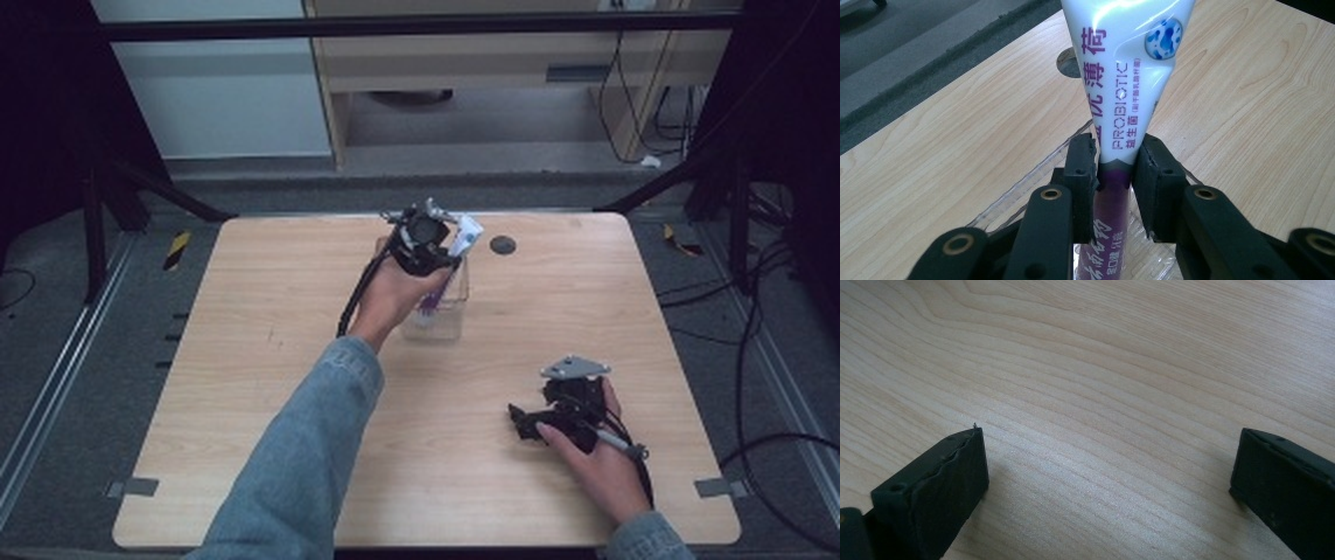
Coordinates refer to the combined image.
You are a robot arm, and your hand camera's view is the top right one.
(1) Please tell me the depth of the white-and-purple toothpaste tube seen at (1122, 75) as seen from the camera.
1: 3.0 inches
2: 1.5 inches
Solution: 1
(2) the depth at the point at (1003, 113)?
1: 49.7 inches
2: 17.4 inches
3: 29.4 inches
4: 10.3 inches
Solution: 4
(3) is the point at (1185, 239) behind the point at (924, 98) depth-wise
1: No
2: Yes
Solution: 1
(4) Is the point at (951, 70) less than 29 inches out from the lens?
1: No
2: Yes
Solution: 1
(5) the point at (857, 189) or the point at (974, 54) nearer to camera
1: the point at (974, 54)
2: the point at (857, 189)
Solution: 2
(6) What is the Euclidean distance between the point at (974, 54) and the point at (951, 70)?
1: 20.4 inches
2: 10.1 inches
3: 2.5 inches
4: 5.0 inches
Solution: 4
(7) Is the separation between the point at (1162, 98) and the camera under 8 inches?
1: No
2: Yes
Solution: 1
